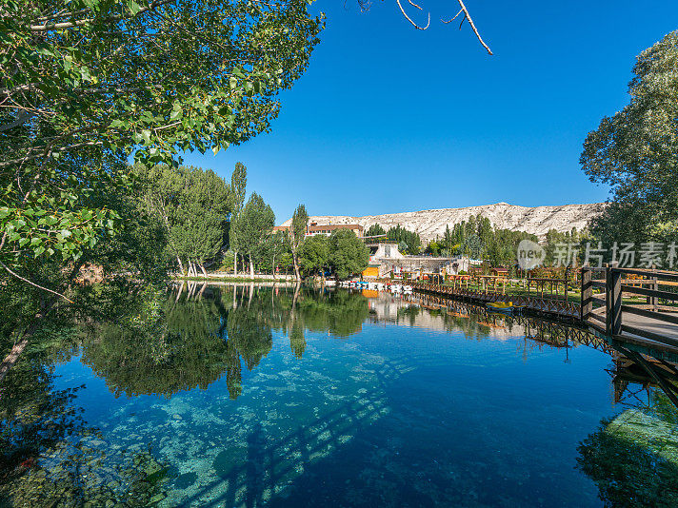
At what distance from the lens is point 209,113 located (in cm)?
395

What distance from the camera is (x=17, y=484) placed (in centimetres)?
749

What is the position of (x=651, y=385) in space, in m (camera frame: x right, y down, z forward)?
(13.51, 5.70, 13.36)

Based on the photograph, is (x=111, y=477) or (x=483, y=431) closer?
(x=111, y=477)

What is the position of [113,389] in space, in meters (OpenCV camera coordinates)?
(-9.36, 5.67, 13.56)

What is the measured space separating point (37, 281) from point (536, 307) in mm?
37284

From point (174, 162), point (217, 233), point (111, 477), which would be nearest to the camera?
point (174, 162)

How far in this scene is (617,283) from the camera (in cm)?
653

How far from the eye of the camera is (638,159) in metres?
19.1

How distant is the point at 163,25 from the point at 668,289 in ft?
99.3

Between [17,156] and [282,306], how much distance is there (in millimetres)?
34904

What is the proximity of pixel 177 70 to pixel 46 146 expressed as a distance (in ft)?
10.5

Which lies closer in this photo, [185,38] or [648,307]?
[185,38]

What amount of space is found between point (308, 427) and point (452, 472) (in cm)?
471

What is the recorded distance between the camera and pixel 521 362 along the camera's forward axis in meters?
17.8

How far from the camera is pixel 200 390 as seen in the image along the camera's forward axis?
13873 mm

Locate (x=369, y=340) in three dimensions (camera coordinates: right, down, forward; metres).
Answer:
(2.35, 6.46, 23.76)

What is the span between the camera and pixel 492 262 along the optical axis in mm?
73374

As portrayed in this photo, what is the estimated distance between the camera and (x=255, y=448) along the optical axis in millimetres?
9466

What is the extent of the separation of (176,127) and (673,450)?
14.3 meters

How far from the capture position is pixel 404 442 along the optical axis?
9.83 meters

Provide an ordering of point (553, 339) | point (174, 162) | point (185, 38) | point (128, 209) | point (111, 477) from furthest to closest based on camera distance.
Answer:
point (553, 339) → point (128, 209) → point (111, 477) → point (185, 38) → point (174, 162)

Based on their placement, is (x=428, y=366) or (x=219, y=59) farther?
(x=428, y=366)
